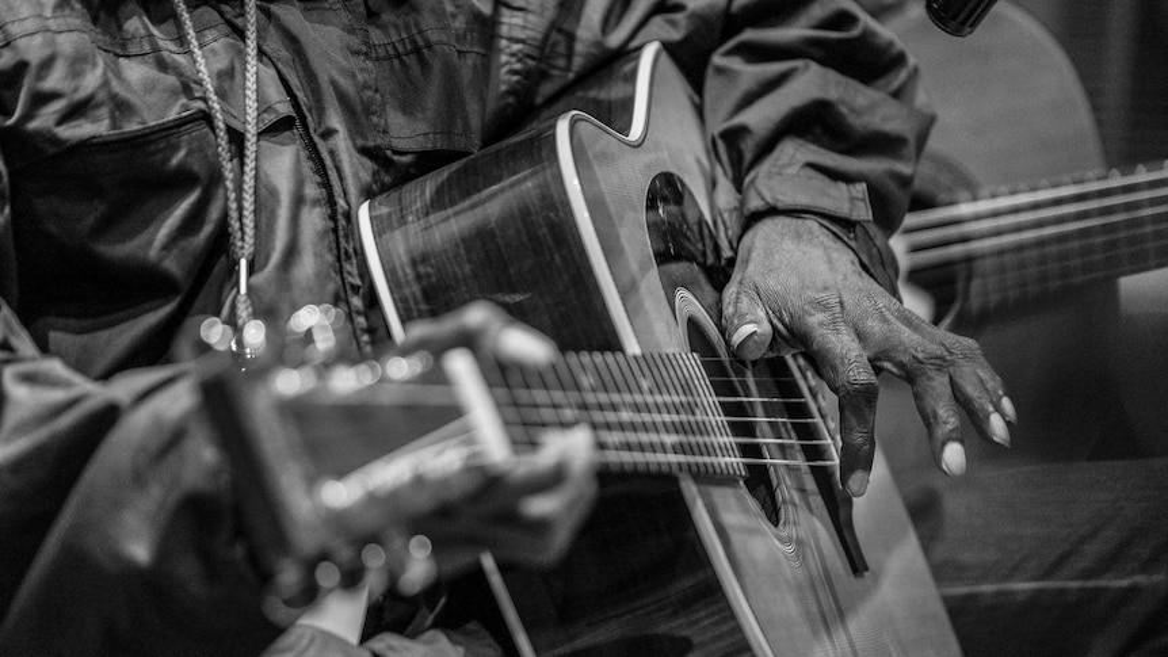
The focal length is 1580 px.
does the spot at pixel (564, 324) exceed 400 millimetres in distance from the camera
True or false? Answer: true
Estimate the distance from the camera to the guitar headstock. Answer: About 701 millimetres from the camera.
How far back from the lens is the spot at pixel (316, 210)? Answer: Roughly 1018 millimetres from the viewpoint.
